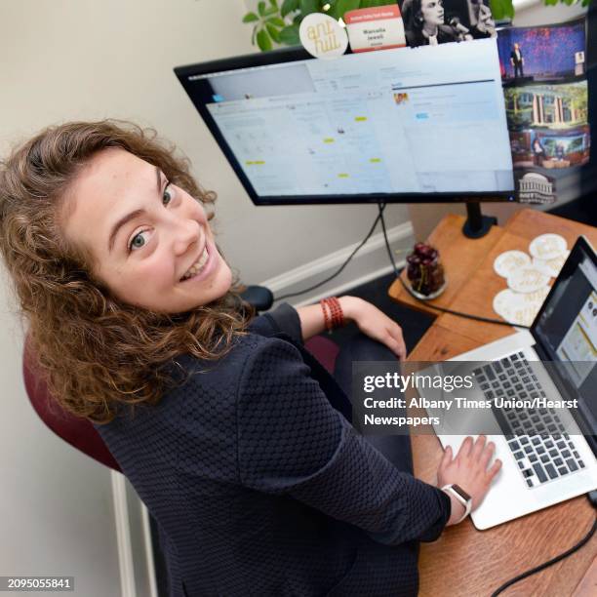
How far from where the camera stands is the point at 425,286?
42.9 inches

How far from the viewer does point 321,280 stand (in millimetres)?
2037

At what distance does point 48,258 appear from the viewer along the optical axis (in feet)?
2.39

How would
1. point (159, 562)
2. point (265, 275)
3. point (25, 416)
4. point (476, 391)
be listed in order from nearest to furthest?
point (476, 391) → point (25, 416) → point (159, 562) → point (265, 275)

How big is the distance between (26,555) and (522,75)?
1279mm

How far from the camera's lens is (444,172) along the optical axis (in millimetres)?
1032

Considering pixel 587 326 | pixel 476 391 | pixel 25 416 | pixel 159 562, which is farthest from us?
pixel 159 562

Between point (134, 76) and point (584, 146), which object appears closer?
point (584, 146)

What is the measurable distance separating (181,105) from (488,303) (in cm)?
95

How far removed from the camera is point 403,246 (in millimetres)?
1978

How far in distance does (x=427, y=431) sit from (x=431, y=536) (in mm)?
182

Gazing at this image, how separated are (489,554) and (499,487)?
10 cm

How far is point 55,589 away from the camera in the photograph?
114 centimetres

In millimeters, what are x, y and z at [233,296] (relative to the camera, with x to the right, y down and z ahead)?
(-126, -5, 1062)

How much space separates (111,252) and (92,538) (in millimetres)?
976

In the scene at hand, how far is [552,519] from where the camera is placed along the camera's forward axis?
78 centimetres

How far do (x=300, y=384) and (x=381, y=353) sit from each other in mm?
405

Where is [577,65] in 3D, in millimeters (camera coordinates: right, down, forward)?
(429, -359, 843)

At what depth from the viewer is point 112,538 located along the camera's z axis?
1485 mm

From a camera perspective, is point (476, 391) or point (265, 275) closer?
point (476, 391)

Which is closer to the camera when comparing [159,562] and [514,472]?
[514,472]

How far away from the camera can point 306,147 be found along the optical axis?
1.10m

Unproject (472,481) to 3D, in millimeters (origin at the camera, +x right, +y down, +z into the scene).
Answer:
(260, 273, 816)
